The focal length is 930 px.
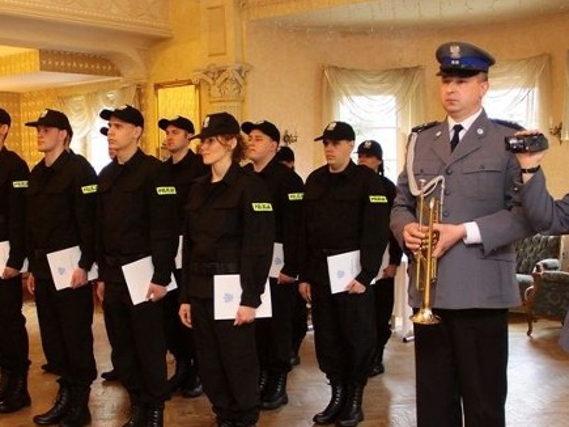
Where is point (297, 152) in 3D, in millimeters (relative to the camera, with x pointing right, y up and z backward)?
(147, 714, -11149)

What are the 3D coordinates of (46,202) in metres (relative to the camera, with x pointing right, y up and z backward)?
(-1.35, 0.07, -5.23)

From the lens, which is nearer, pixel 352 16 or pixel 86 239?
pixel 86 239

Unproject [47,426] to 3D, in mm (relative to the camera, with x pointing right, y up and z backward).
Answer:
(-1412, -1268, -5417)

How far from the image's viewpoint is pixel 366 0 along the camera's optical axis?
377 inches

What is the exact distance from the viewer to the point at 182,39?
10.8 m

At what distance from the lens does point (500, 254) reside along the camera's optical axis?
3584mm

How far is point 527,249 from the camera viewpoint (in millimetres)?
10530

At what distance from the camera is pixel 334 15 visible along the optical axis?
34.0 feet

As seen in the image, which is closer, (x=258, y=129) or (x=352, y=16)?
(x=258, y=129)

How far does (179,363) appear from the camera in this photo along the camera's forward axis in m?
6.32

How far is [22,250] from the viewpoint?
5.55 m

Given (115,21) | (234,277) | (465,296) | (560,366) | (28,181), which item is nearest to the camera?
(465,296)

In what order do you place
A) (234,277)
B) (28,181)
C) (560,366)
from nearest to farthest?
(234,277)
(28,181)
(560,366)

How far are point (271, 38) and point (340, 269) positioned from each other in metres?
6.05

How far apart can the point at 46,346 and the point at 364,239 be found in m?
1.99

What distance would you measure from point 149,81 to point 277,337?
19.3ft

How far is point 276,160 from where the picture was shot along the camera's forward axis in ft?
20.3

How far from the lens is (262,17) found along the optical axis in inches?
408

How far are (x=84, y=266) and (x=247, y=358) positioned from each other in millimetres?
1221

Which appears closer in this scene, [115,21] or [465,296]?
[465,296]

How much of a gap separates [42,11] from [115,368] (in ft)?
17.2

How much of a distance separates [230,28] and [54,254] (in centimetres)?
574
